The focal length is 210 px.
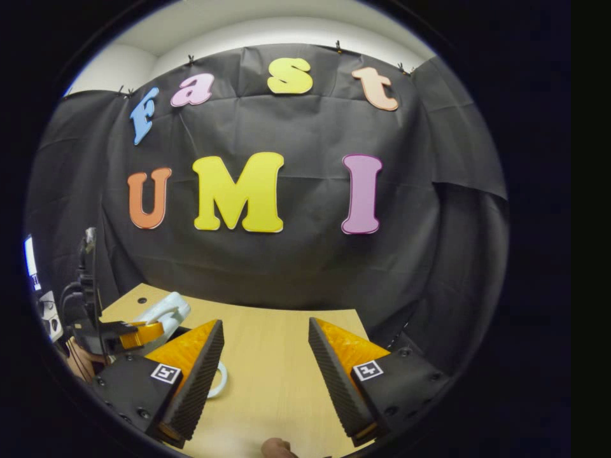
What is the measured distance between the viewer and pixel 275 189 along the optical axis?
692 mm

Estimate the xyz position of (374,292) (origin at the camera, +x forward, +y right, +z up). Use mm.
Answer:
(822, 322, -318)

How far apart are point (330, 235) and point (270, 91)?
727 millimetres

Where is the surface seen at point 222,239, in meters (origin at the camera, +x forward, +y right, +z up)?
(0.728, -0.322, -0.047)

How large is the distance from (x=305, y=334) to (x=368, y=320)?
1.242 ft

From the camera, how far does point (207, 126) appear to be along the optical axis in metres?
0.67

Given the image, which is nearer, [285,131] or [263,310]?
[285,131]

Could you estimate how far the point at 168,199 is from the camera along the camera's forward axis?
73.5cm

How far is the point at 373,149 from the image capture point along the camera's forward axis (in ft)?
2.34

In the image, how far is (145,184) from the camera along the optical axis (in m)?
0.73

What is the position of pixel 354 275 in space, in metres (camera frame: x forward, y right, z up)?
(0.796, 0.211, -0.217)

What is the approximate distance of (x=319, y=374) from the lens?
0.45 m

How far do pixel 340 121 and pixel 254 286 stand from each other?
0.85 metres

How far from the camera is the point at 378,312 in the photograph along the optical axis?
2.780 feet

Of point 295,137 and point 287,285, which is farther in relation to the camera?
point 287,285

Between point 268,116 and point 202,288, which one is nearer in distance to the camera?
point 268,116

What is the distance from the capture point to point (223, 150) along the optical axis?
676 millimetres

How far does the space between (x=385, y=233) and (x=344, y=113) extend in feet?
1.90

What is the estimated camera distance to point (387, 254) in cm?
79.4

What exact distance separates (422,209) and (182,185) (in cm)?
105.7

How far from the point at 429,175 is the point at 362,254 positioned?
53.0 centimetres
